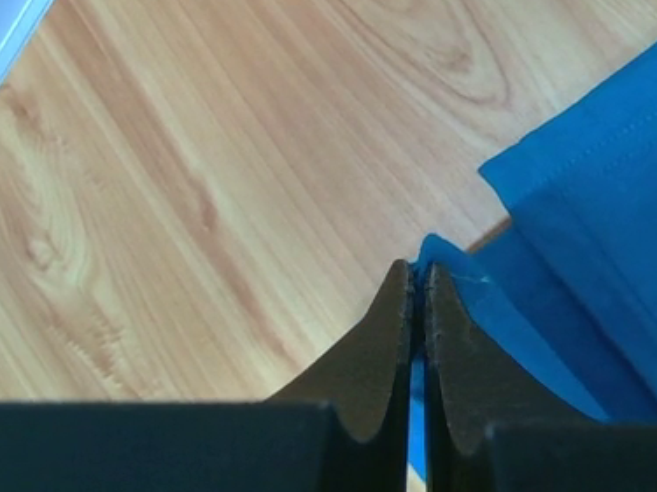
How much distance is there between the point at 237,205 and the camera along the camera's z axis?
256 millimetres

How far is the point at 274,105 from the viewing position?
0.781 feet

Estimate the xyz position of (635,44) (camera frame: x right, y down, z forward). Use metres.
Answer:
(0.081, -0.054, 0.170)

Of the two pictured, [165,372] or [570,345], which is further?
[165,372]

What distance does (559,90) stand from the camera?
183 millimetres

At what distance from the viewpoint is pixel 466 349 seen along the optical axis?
9.7cm

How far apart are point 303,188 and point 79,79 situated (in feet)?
0.38

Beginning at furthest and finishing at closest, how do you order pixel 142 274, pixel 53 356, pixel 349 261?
1. pixel 53 356
2. pixel 142 274
3. pixel 349 261

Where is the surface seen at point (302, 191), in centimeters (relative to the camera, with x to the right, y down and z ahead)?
(-0.9, -1.9, 23.9)

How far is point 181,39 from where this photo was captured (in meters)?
0.26

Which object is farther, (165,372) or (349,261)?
(165,372)

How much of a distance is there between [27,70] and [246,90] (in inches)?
4.64

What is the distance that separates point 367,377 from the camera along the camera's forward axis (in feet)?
0.29

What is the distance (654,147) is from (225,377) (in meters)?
0.18

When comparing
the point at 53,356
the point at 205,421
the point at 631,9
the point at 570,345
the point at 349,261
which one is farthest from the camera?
the point at 53,356

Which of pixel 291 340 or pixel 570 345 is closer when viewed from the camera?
pixel 570 345

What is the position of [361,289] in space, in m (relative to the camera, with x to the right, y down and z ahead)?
(0.012, 0.015, 0.233)

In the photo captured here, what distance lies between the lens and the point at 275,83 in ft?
0.77

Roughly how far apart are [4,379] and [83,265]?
3.47 inches

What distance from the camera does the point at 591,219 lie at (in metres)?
0.18

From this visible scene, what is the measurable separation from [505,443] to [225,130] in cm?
23.0

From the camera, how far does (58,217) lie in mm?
311

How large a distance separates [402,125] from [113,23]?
0.13m
